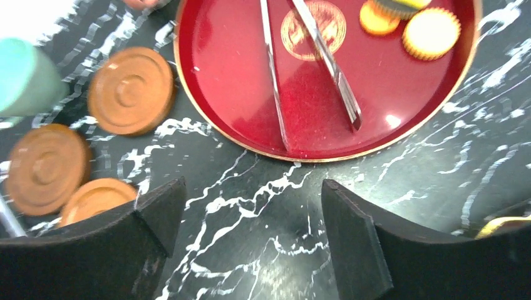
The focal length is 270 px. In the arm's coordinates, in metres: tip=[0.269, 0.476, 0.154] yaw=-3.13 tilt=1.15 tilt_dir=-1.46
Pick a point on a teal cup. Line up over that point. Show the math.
Teal cup: pixel (25, 78)
Going straight down, the gripper lands at: (283, 202)
Gap right in the image: about -0.263 m
Gap up in the image: about 0.129 m
Image right, in the arm's axes = (cos(yaw), sin(yaw)) = (cos(-3.13), sin(-3.13)) = (-1.000, -0.012)
Image up, in the arm's axes = (-sin(yaw), cos(yaw)) = (0.012, -1.000)
Move = gap right * image right + gap up * image up = -0.263 * (-1.000, -0.012) + 0.129 * (0.012, -1.000) = (0.265, -0.126) m
New position = tip + move = (0.269, 0.476) + (0.265, -0.126) = (0.534, 0.350) m
Distance to move = sqrt(0.265^2 + (-0.126)^2) = 0.293 m
Already lined up (within 0.02 m)? 0.293 >= 0.02, so no
